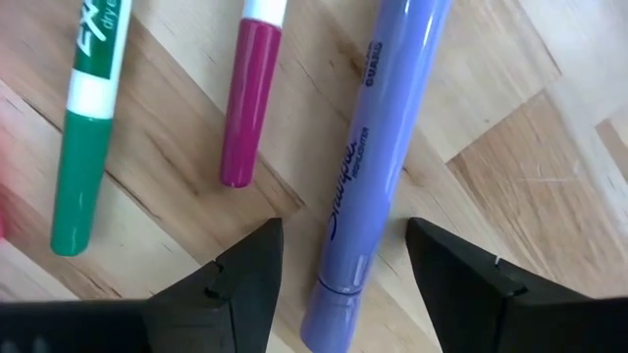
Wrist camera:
### Would pushing the green marker at (x=92, y=142) away from the purple marker at (x=410, y=19) send it rightward in this image?
no

### If you flipped this picture across its horizontal axis, on which side of the green marker at (x=92, y=142) would the purple marker at (x=410, y=19) be: right or left?
right

